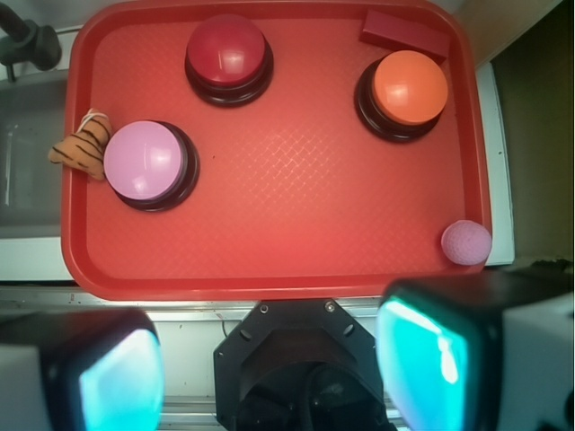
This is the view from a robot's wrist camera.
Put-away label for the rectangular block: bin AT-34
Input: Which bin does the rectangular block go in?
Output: The rectangular block goes in bin AT-34.
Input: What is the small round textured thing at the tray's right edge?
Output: It looks like a small ball.
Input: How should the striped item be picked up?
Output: Gently, with a soft pinch.
Input: Where along the depth axis is the red block near (404, 33), counting from the camera? Report lengths in centimeters.
Output: 28.1 centimeters.
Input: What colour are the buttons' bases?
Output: Dark brown or black.
